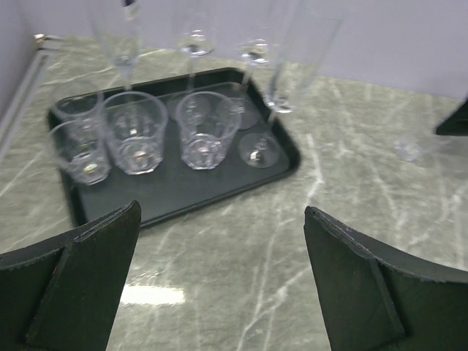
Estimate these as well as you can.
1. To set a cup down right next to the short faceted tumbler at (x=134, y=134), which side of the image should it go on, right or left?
left
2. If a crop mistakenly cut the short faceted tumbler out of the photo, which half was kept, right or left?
right
